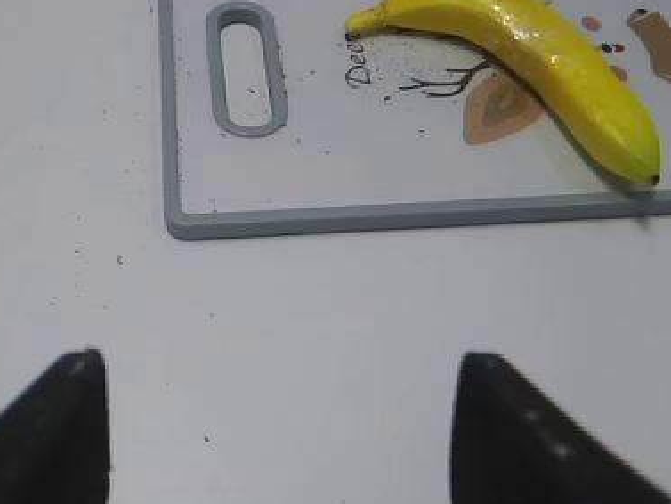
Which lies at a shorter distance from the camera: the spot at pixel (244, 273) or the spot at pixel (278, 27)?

The spot at pixel (244, 273) is nearer.

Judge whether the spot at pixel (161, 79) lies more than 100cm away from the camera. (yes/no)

no

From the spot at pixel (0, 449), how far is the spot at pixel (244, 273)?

Roughly 31.8cm.

